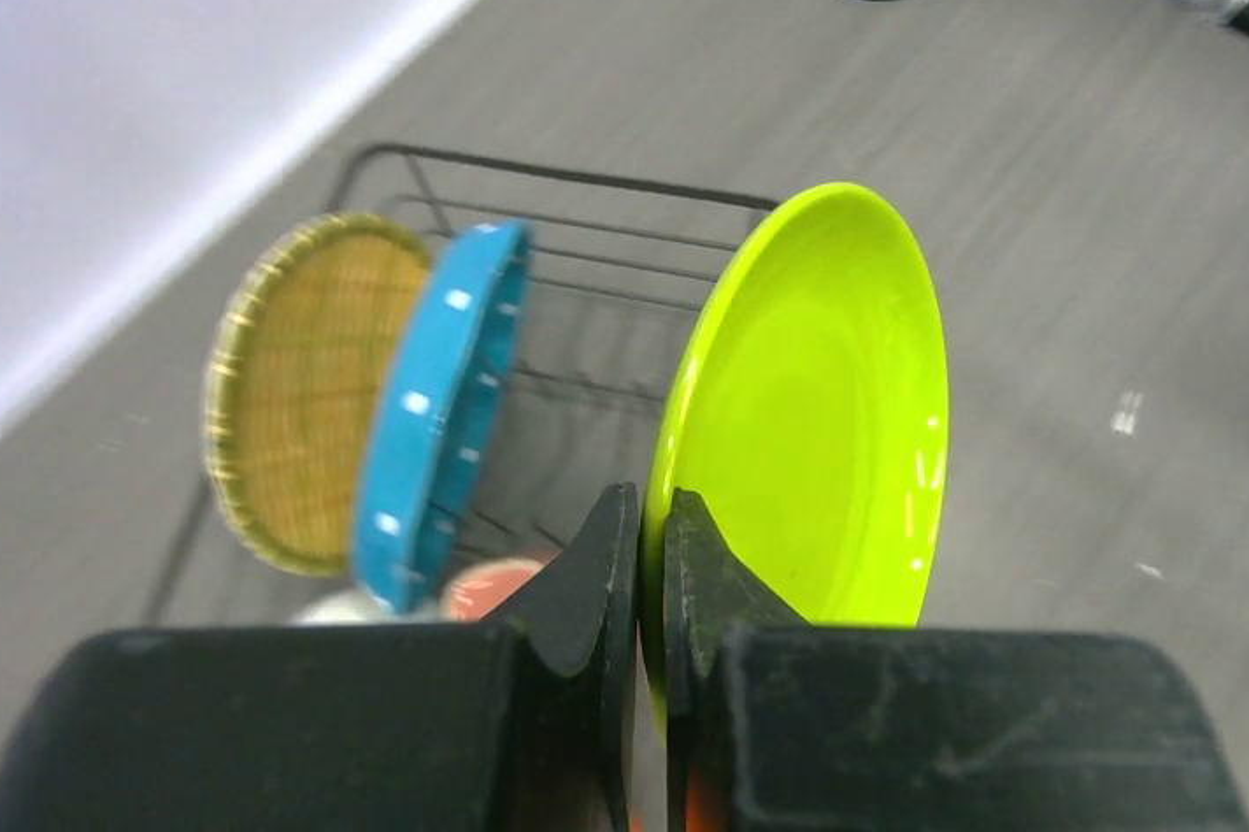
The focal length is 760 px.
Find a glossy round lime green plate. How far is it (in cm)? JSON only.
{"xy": [807, 402], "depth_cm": 19.5}
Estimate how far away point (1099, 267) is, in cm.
46.5
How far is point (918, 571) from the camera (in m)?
0.232
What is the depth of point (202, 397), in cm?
49.4
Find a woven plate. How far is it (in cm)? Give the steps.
Position in the image: (323, 304)
Endpoints: (253, 550), (348, 215)
Apparent span = sqrt((348 - 253)^2 + (550 - 215)^2) = 348 px
True span ≈ 15.3 cm
Distance = focal length * true span / apparent span = 760 * 15.3 / 348 = 33.4 cm
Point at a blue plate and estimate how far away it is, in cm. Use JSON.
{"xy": [456, 348], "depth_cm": 27.6}
